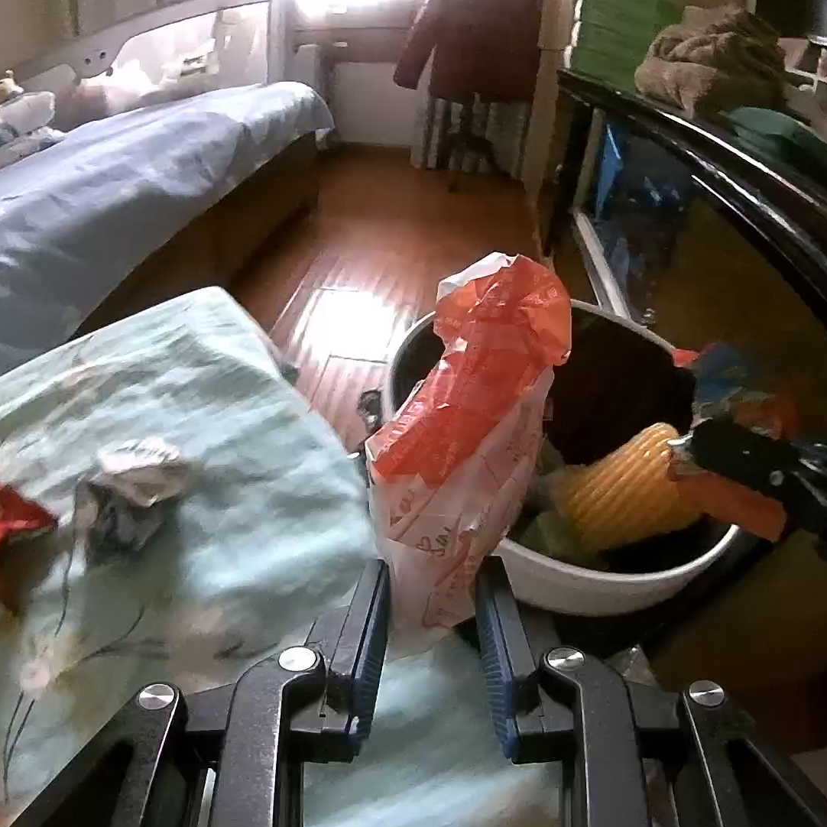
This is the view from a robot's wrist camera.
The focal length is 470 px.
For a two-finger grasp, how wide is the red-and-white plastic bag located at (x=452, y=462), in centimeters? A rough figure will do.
4 centimeters.
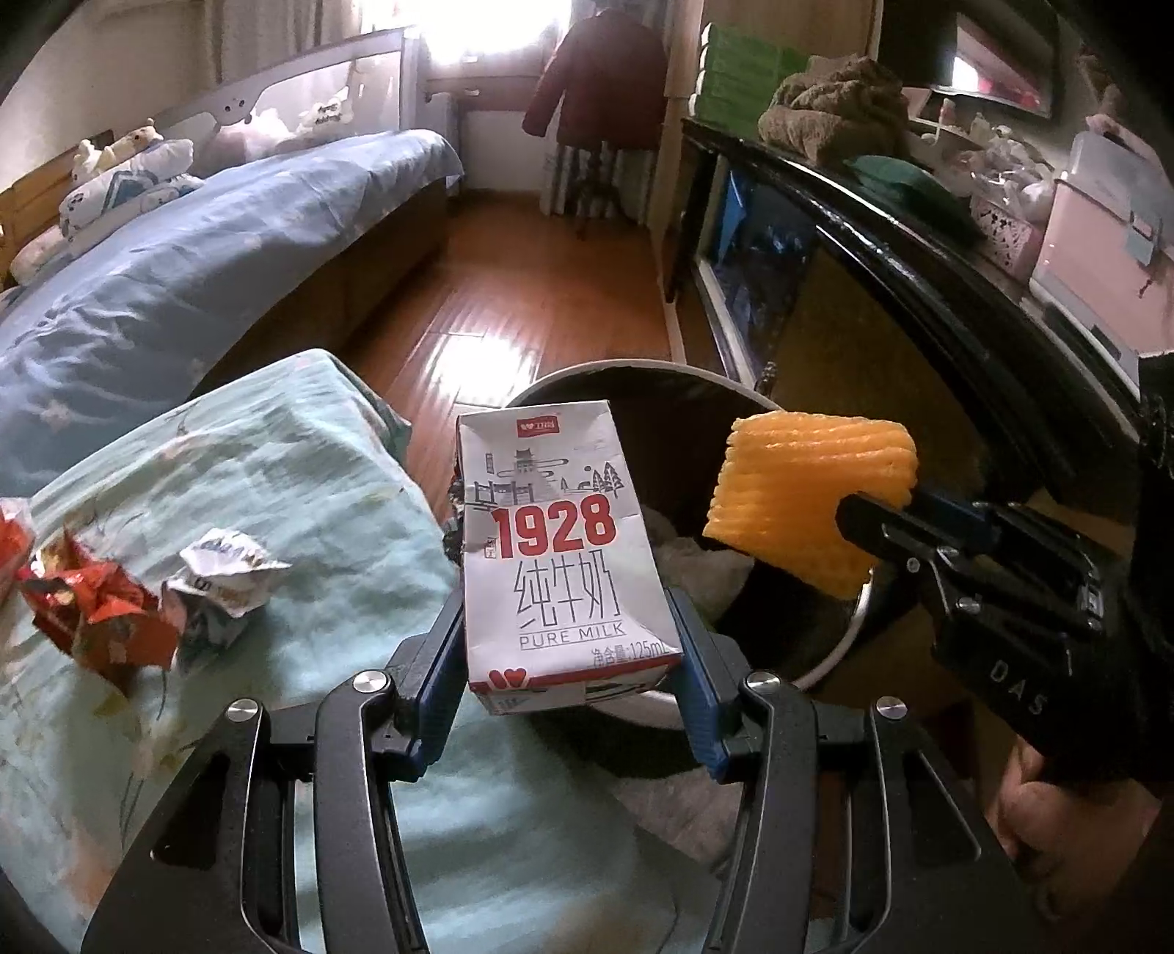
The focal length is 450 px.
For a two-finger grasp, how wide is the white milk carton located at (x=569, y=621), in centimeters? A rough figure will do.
5 centimeters.
